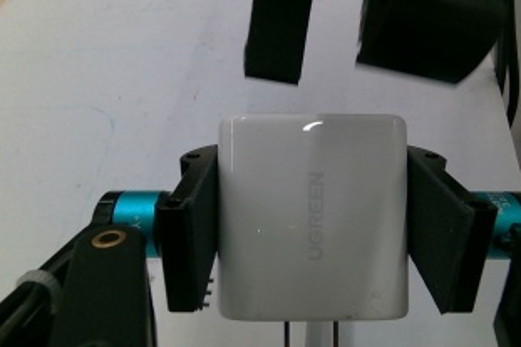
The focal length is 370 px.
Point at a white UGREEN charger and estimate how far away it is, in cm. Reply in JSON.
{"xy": [314, 166], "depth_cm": 8.9}
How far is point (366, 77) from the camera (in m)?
0.294
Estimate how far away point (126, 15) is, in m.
0.374
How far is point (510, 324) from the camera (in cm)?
7.1
